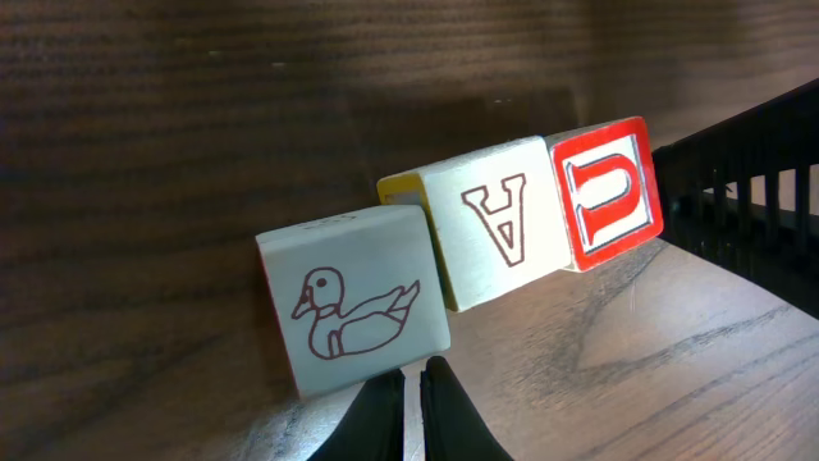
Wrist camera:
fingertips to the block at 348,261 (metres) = 0.04
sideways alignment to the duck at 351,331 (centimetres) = left 1
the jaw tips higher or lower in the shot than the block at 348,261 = lower
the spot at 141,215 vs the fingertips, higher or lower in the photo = higher
